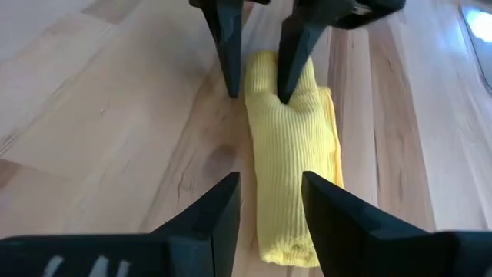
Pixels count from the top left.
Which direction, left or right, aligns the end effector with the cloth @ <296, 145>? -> The cloth @ <296, 145> is positioned to the gripper's right.
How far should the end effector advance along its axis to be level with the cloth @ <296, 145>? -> Moving straight along its axis, the tool tip reaches the level of the cloth @ <296, 145> after 1.8in.
